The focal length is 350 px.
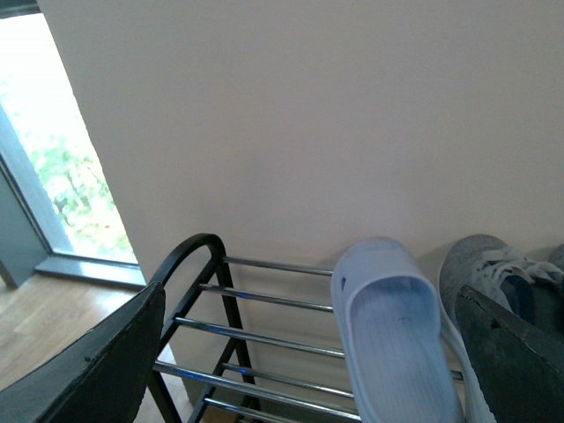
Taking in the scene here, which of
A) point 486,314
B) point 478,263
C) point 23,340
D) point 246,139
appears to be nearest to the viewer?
point 486,314

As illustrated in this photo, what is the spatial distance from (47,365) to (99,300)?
139.4 cm

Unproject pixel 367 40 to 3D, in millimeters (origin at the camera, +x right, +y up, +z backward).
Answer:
(83, 171, -339)

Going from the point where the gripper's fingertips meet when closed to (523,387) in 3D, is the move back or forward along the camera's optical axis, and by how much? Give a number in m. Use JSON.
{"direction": "back", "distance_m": 0.025}

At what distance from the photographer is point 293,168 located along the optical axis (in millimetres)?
425

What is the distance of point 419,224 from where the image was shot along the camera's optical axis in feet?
1.380

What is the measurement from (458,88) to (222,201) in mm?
307

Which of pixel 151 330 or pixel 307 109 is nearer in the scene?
pixel 151 330

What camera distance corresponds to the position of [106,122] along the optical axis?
0.464m

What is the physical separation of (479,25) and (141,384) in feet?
1.233

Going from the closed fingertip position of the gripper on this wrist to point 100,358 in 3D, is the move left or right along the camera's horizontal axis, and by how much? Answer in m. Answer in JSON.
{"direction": "left", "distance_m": 0.043}

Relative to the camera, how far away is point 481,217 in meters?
0.397

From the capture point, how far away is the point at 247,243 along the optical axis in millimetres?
506

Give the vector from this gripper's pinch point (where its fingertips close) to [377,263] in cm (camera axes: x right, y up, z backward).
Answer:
(9.0, -2.7, -26.0)

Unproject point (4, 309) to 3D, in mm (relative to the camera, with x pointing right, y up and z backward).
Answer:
(-1040, -352, -1303)

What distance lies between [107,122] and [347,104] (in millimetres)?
315

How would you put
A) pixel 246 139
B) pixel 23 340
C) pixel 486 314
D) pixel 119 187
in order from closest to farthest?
pixel 486 314
pixel 246 139
pixel 119 187
pixel 23 340

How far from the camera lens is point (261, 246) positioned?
50.1cm

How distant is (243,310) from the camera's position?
0.610 meters

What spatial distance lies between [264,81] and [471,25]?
0.204 m

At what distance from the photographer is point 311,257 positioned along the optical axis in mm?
489

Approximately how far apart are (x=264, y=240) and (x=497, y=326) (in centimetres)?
41.8

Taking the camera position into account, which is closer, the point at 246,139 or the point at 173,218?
the point at 246,139

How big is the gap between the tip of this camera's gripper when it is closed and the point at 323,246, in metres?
0.376

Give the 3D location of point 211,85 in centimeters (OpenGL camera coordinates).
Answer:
(-8.1, 15.0, -40.0)

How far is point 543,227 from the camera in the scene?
1.262 ft

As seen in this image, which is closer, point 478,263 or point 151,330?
point 151,330
